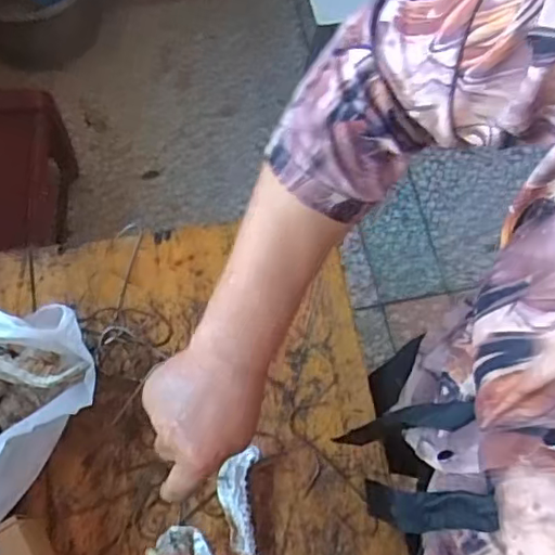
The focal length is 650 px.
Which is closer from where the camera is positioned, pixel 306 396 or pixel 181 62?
pixel 306 396

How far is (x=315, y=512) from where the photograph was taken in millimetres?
696

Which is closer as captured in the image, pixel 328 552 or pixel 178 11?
pixel 328 552

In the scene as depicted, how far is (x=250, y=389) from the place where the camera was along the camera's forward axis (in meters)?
0.456

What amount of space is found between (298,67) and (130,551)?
1298 mm

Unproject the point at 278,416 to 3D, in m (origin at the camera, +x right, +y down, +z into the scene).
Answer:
(-0.001, 0.156, 0.724)

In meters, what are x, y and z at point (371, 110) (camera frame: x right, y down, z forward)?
(0.054, -0.098, 0.384)

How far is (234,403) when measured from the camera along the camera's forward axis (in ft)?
1.485

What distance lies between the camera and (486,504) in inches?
15.24

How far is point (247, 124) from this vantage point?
1.582 metres

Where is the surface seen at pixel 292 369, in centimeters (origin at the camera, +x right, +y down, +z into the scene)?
(1.5, 10.4, 74.0)

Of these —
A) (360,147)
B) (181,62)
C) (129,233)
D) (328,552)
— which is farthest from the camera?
(181,62)

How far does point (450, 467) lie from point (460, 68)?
25.2cm

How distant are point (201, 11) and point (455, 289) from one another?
91.9cm

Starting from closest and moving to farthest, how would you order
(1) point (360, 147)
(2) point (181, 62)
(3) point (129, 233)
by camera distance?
1. (1) point (360, 147)
2. (3) point (129, 233)
3. (2) point (181, 62)

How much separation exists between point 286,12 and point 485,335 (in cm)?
149.4

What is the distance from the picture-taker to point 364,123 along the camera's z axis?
15.28 inches

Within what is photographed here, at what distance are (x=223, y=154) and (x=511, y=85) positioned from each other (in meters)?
1.247

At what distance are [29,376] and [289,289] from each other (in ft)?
1.087

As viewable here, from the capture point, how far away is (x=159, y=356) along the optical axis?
733 millimetres

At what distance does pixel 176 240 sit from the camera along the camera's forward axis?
78.8 cm

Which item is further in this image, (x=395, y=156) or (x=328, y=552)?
(x=328, y=552)

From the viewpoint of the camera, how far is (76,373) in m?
0.636
